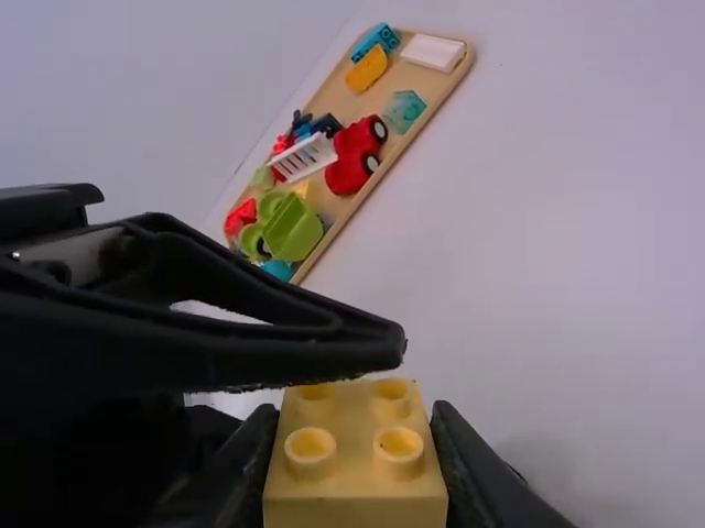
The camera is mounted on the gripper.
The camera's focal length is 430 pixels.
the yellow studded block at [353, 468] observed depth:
7.7 cm
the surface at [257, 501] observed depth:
7.2 cm
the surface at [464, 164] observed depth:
38.8 cm
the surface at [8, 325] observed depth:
6.6 cm
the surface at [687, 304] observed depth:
22.9 cm
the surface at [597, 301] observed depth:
26.1 cm
